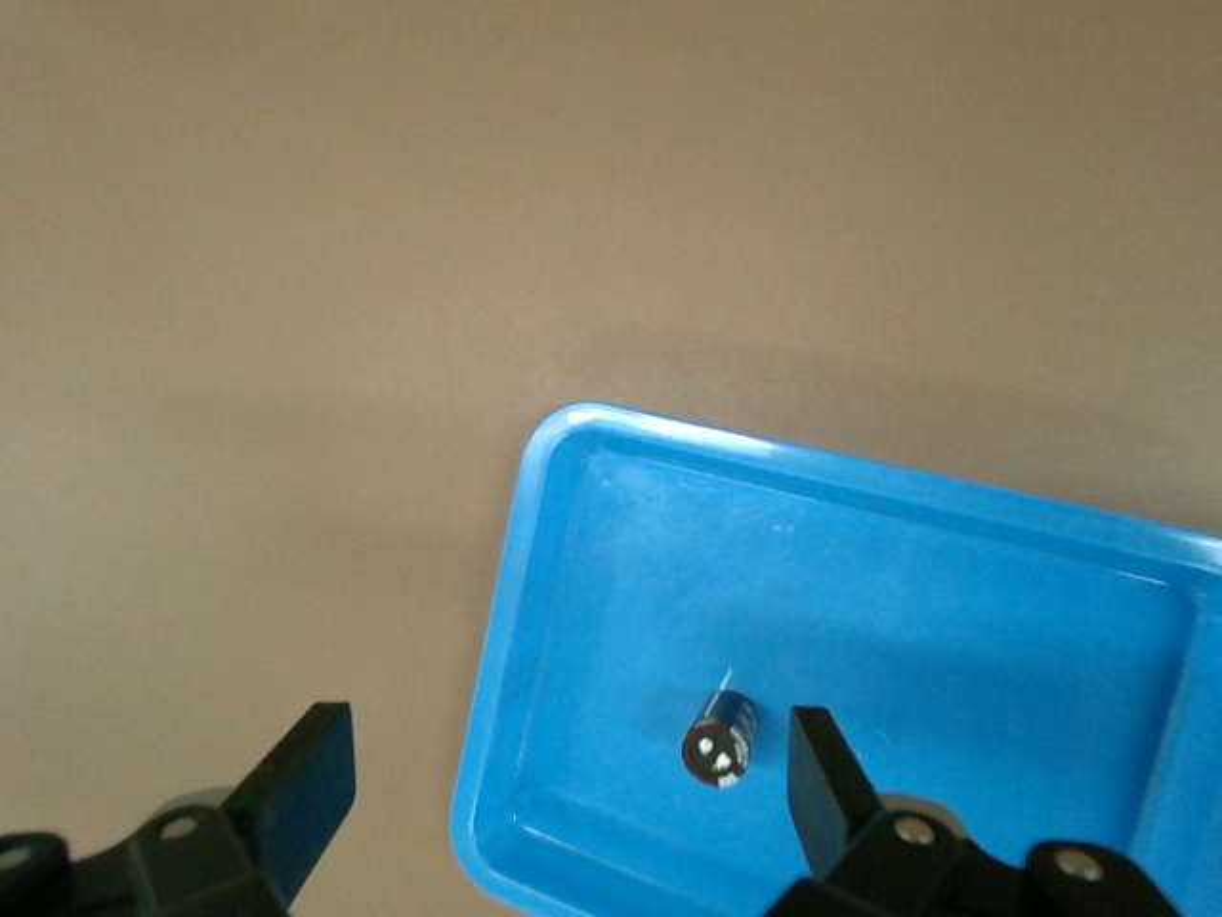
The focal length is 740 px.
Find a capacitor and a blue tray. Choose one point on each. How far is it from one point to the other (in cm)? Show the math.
Capacitor: at (718, 740), depth ≈ 32.7 cm
Blue tray: at (1012, 650), depth ≈ 33.4 cm
Difference in the image plane ≈ 14.0 cm
Depth difference = 33.4 − 32.7 = 0.7 cm
Total distance = √(difference in the image plane² + depth difference²) = √(14.0² + 0.7²) = 14.0 cm
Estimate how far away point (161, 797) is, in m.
0.481
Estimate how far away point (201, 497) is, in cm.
46.7
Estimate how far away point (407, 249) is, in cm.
42.2
